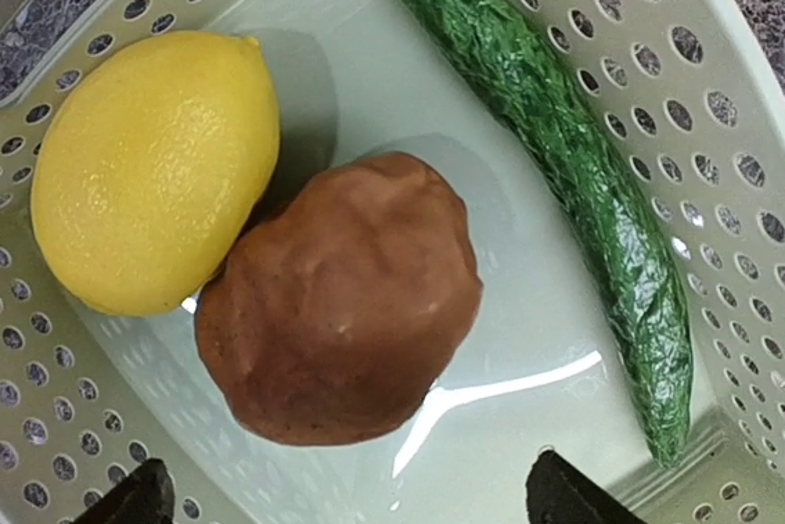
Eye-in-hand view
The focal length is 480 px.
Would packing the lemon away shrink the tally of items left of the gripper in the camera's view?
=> Yes
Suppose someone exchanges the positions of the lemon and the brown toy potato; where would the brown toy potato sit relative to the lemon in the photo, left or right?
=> Left
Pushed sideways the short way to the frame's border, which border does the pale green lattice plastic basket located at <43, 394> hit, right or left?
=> Left
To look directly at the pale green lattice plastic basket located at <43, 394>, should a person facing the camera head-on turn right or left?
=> Right
